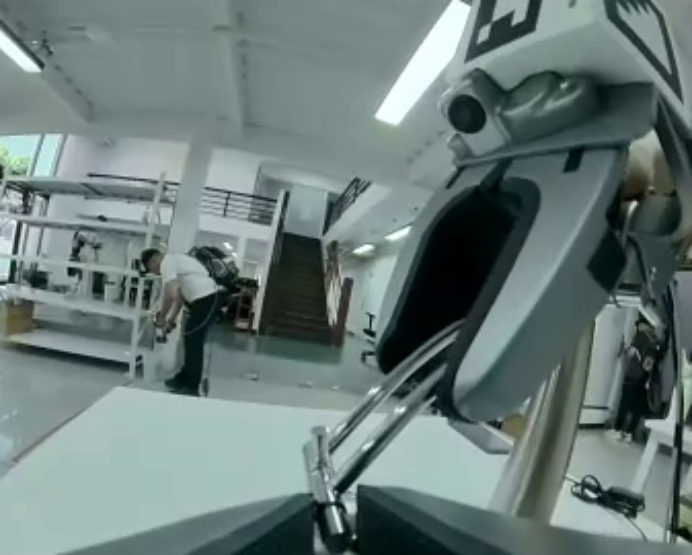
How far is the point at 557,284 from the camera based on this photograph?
2.99 inches

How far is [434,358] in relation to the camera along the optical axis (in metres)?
0.107

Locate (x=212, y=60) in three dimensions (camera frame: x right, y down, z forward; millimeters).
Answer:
(-1134, -1945, 2416)

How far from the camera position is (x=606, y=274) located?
7.7cm

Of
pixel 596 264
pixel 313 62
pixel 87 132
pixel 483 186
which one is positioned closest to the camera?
pixel 596 264

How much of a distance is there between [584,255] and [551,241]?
0.033ft

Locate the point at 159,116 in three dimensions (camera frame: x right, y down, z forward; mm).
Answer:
(-2128, -1957, 3204)

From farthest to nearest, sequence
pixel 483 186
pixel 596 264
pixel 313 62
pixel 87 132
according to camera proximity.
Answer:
pixel 87 132
pixel 313 62
pixel 483 186
pixel 596 264

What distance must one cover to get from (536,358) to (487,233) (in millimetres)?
70

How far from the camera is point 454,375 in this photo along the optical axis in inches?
3.30

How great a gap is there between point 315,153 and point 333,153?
0.221m

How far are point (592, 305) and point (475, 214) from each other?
67 mm

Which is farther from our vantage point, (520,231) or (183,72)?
(183,72)

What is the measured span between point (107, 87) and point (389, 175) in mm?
3328

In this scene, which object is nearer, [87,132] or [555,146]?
[555,146]

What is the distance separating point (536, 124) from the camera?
102 mm

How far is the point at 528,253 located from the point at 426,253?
0.053m

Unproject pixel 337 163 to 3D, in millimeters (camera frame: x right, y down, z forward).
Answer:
(-96, -1393, 3764)

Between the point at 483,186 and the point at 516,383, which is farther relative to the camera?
the point at 483,186

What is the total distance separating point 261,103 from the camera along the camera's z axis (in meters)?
3.103

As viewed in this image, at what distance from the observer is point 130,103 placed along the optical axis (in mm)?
2973

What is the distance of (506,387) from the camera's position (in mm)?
78

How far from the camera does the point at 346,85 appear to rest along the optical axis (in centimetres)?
270.5
